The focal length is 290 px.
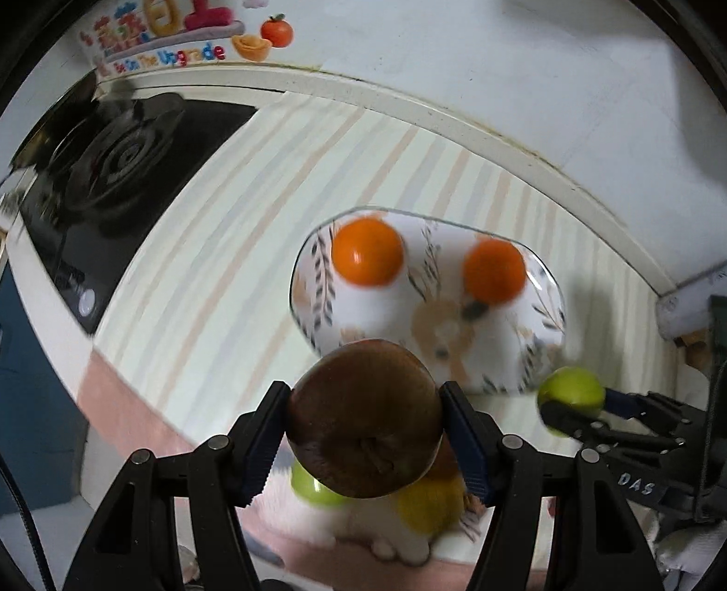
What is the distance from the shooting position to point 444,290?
0.881ft

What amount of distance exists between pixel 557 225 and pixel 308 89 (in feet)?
1.361

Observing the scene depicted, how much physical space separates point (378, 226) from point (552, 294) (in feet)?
0.656

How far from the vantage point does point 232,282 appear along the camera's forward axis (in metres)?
0.265

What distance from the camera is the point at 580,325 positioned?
10.91 inches

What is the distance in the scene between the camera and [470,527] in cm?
20.2

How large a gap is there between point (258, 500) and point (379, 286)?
0.229m

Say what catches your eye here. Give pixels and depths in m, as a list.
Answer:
- brown fruit (364, 418): 0.086 m
- plate (538, 315): 0.262 m

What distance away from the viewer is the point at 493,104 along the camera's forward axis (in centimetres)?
26.9

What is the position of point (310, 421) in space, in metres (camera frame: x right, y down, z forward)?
(-0.018, 0.042, 0.089)

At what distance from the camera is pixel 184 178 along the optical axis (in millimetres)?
300

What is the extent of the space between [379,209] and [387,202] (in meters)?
0.036

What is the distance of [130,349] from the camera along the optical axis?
23.4 centimetres

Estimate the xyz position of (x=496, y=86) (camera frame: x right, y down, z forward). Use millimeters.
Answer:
(156, -250, 243)

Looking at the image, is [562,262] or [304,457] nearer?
[304,457]

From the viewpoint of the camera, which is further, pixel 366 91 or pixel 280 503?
pixel 366 91

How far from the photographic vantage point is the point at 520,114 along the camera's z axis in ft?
0.855

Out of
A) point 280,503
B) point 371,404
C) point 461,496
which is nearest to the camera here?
point 371,404
